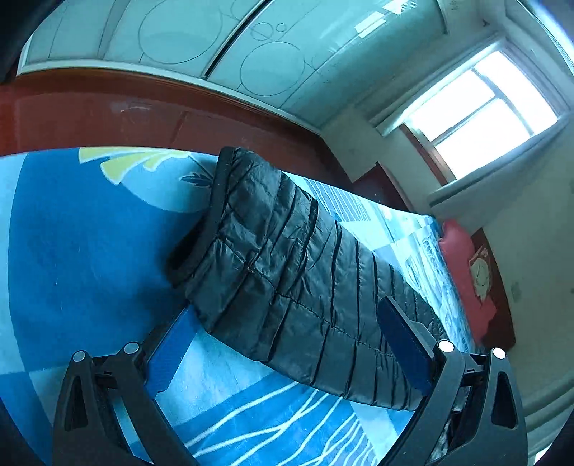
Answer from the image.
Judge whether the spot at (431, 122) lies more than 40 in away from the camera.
Yep
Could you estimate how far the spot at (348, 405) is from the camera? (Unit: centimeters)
Looks like 14.9 cm.
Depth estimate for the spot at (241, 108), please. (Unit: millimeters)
It's roughly 1633 mm from the lens.
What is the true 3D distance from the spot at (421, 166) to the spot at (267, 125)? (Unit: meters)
1.460 m or so.
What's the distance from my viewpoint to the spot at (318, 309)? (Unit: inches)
Maybe 6.5 in.
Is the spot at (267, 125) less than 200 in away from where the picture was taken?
Yep
